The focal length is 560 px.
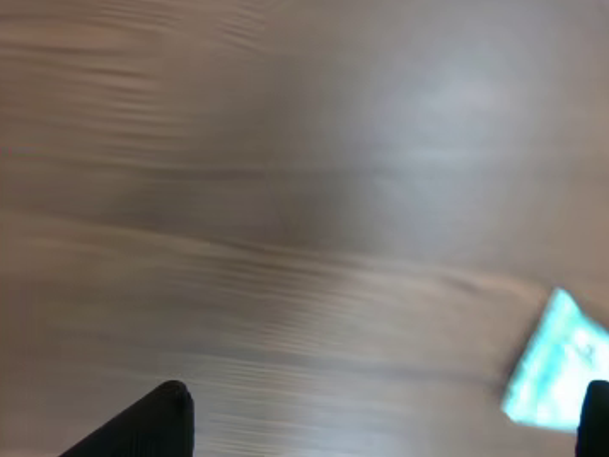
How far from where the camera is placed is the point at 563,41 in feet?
1.137

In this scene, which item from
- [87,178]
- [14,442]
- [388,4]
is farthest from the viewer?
[14,442]

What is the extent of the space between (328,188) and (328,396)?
145mm

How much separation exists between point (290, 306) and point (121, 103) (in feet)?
0.561

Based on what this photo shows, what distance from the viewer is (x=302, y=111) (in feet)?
1.192

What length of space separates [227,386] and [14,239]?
6.66 inches

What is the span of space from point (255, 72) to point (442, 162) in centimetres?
13.6

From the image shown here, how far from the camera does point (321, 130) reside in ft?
1.196

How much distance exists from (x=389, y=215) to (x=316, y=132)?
74 mm

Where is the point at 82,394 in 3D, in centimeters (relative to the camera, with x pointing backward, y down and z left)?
(-39.8, 11.2, 14.8)

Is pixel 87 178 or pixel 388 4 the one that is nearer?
pixel 388 4

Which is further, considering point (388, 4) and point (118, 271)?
point (118, 271)

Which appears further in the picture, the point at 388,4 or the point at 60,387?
the point at 60,387

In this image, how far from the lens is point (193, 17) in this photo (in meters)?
0.360

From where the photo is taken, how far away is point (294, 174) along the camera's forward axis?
14.54 inches

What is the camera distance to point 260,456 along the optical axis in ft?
1.306

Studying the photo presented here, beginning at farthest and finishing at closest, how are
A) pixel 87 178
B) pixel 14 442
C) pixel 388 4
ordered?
pixel 14 442, pixel 87 178, pixel 388 4

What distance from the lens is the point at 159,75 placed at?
0.366 meters

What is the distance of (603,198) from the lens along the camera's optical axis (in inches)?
14.13

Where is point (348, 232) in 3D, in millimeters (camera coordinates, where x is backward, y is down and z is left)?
(-372, 3, -31)

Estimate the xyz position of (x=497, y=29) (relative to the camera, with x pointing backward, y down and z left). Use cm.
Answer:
(-34.9, -13.1, -12.7)

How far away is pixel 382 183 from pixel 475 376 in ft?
0.497

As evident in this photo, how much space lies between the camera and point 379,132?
0.362 metres
